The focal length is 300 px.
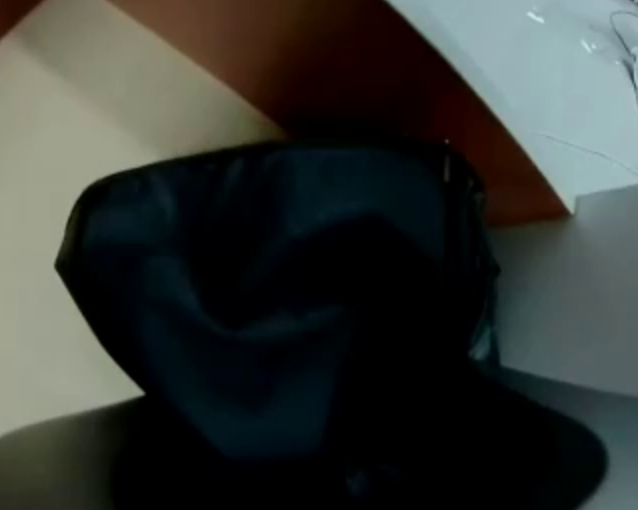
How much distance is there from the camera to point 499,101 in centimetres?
7.8

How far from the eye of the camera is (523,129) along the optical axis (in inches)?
3.22

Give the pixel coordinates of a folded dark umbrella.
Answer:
(269,285)

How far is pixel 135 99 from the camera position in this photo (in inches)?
4.85

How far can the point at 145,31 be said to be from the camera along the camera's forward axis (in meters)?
0.122

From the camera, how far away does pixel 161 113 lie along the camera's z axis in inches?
5.03
